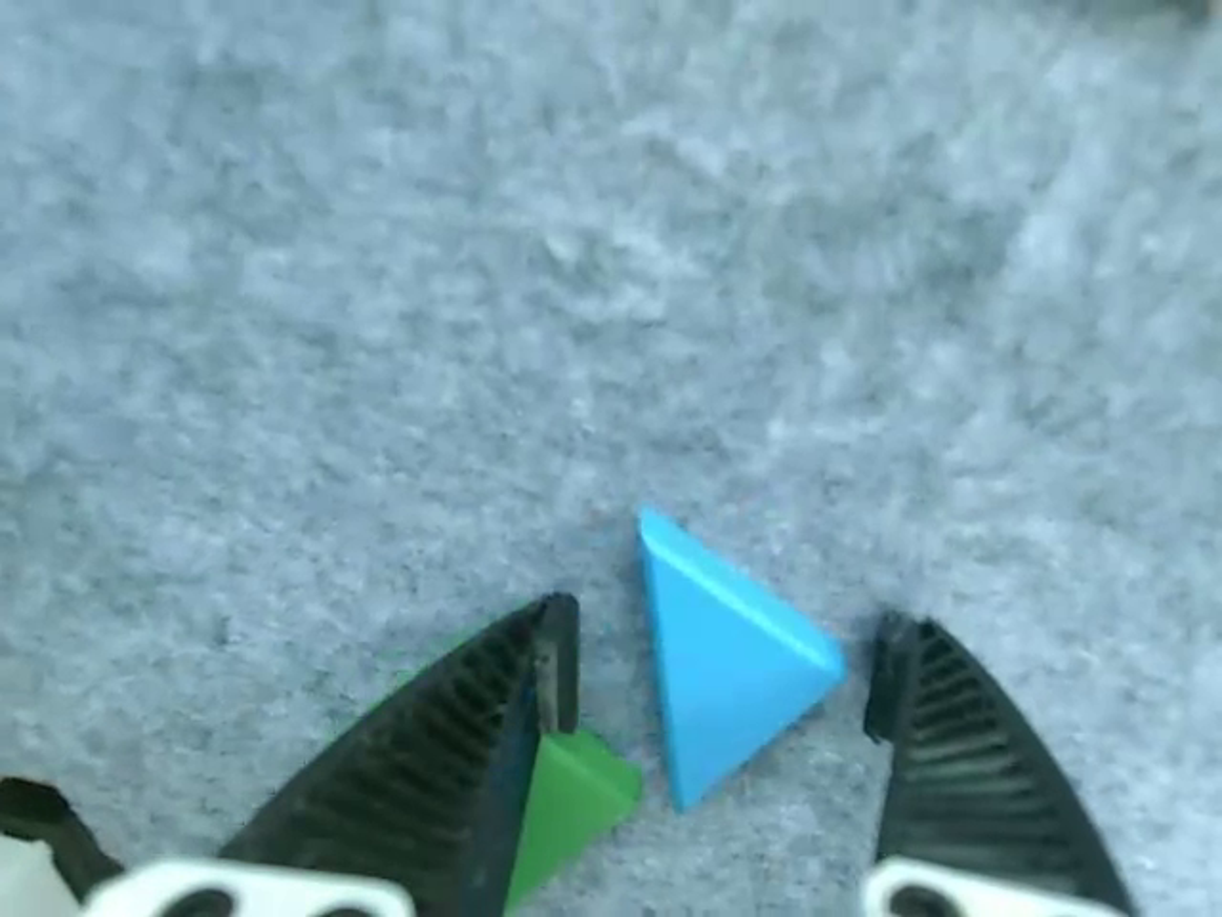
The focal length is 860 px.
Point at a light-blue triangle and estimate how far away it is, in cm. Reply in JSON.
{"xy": [745, 660], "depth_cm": 10.7}
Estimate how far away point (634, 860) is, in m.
0.13
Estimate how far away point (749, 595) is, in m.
0.11
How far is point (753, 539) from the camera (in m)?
0.11
